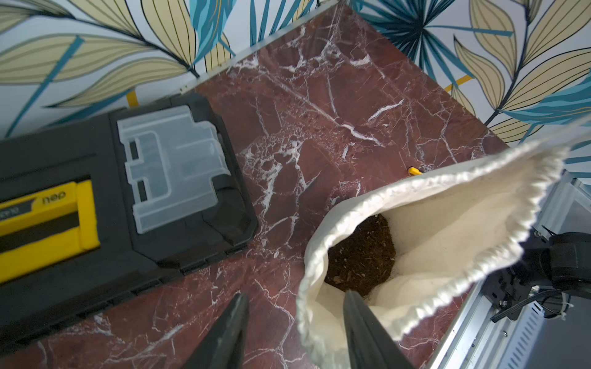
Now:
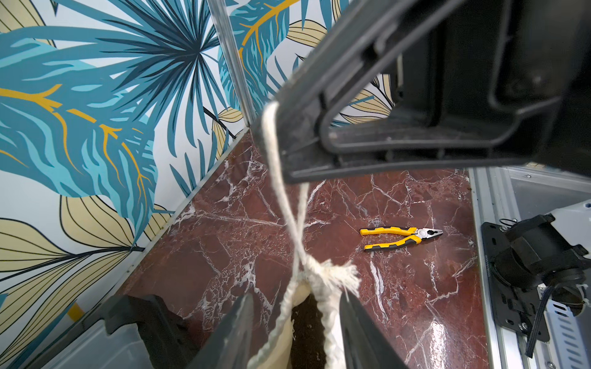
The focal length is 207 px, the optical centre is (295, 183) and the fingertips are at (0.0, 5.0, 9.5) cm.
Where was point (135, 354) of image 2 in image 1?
[215, 149]
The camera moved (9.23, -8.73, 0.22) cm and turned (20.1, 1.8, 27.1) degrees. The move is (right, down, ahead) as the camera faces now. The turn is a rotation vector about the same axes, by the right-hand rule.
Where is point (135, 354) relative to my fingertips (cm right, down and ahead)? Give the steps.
Match in image 1: (215, 149)
Lens distortion: small, but non-square pixels can throw off triangulation
Depth ~ 23.6 cm
Right of the camera ~ -18.2 cm
Down from the camera ~ 18.3 cm
Offset = (right, down, depth) - fingertips = (-18.2, 18.3, 23.6) - (0.0, 5.0, 9.5) = (-18.2, 13.3, 14.1) cm
Would closing now pinch that exact spot? no
